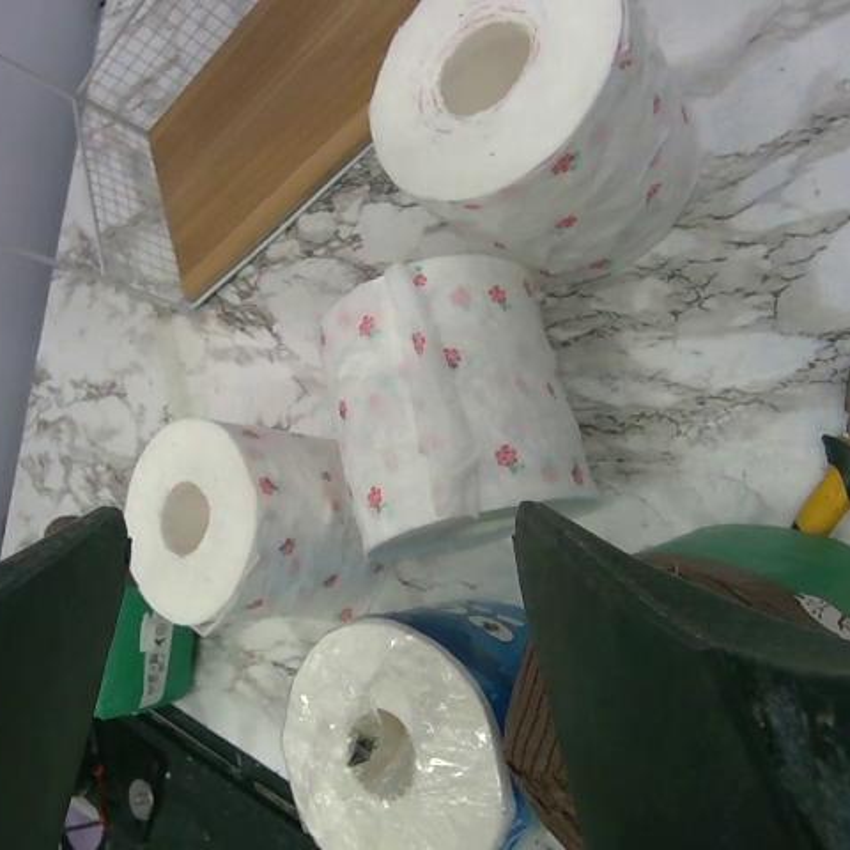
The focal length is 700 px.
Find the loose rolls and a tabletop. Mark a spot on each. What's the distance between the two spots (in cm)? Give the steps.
Loose rolls: pixel (450, 397), depth ≈ 28.3 cm
Tabletop: pixel (734, 355), depth ≈ 30.9 cm
Difference in the image plane ≈ 13.3 cm
Depth difference = 30.9 - 28.3 = 2.6 cm
Straight-line distance = √(difference in the image plane² + depth difference²) = √(13.3² + 2.6²) = 13.6 cm
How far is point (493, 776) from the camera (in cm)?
25.0
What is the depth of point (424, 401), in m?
0.29
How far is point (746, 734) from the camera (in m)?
0.06
